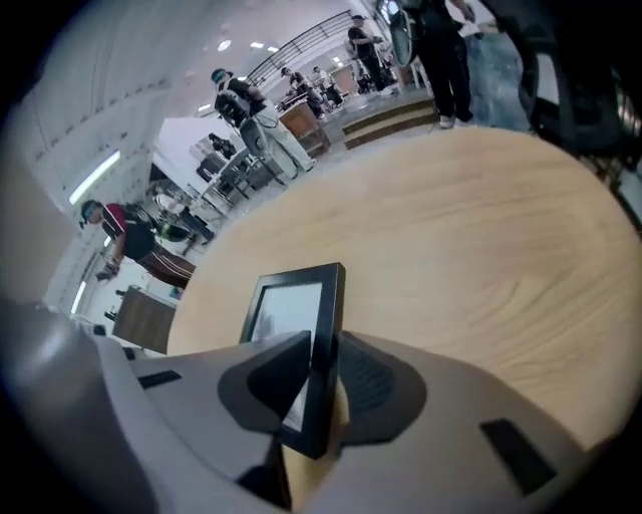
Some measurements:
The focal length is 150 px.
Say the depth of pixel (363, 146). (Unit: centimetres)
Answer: Looks like 142.1cm.
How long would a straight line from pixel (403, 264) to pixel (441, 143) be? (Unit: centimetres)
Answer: Around 23.5cm.
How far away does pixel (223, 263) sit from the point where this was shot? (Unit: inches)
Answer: The depth is 13.2in.
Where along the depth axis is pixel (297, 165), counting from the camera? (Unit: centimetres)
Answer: Maybe 183.3cm.
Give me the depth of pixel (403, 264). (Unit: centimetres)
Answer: Estimated at 12.5cm.
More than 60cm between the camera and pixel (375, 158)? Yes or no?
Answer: No.
